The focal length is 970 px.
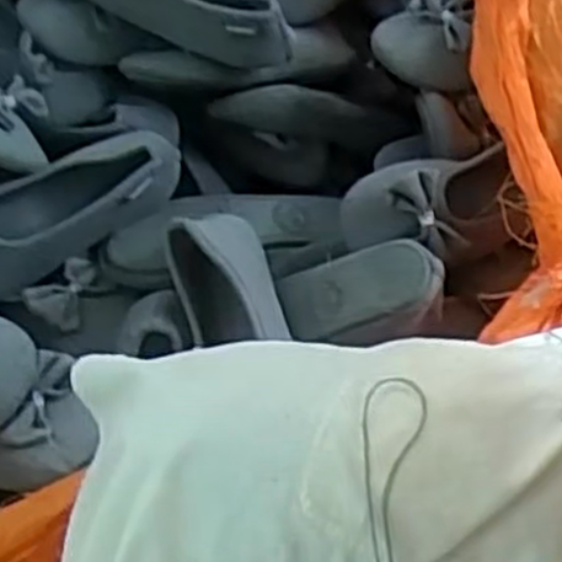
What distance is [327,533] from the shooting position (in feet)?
1.32

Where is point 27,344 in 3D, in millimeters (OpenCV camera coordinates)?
(-187, 47, 740)

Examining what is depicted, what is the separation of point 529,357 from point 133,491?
0.19 meters

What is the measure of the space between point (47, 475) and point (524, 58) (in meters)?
0.49

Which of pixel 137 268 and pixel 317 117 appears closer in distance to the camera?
pixel 137 268

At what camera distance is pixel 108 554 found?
1.326 ft

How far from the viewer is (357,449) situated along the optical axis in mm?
410

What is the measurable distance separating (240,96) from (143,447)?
0.53m

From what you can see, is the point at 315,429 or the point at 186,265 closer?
the point at 315,429

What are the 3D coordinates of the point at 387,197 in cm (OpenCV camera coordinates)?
(8.3, -6.5, 75.1)

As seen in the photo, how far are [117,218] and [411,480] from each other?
20.24 inches

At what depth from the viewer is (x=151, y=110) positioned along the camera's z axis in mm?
880

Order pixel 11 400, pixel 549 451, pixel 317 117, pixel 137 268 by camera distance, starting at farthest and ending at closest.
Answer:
pixel 317 117
pixel 137 268
pixel 11 400
pixel 549 451

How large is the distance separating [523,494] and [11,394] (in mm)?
435

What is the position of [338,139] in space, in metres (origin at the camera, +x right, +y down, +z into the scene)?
(0.055, -0.136, 0.929)

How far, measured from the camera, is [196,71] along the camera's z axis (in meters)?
0.87

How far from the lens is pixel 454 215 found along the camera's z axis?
77.8cm

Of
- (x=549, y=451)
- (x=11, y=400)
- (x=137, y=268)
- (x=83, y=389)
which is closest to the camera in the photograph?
(x=549, y=451)

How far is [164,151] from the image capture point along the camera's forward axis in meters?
0.88

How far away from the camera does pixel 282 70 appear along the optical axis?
87.5 cm

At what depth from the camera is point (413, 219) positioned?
75.1cm

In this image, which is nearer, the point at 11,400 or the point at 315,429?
the point at 315,429
